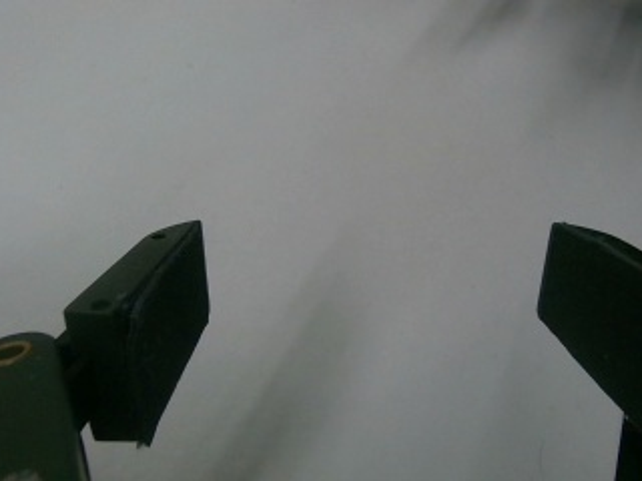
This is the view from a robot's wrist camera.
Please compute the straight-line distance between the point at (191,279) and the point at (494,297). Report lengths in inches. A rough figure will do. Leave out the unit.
5
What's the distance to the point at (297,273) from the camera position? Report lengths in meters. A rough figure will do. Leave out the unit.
0.18
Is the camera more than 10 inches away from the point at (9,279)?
nope
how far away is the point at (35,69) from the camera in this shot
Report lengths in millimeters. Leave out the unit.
225
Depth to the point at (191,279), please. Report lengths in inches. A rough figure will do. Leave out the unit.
4
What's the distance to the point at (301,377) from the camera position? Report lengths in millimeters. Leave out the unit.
159
